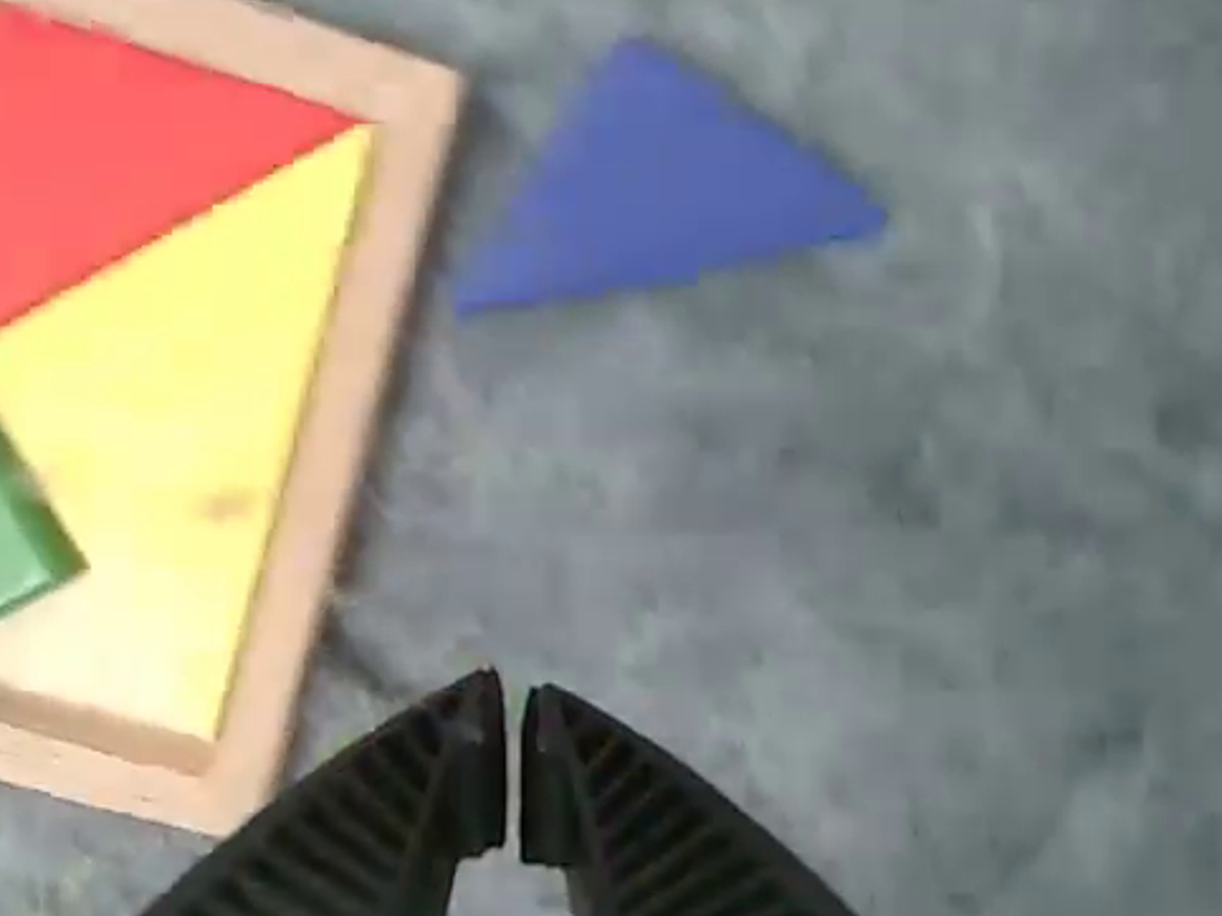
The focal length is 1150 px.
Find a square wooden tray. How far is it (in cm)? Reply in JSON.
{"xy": [357, 406], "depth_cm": 17.1}
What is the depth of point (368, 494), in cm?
18.2
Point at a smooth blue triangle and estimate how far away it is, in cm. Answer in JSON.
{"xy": [656, 173], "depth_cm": 16.7}
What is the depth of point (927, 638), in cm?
18.5
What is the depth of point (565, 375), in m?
0.179
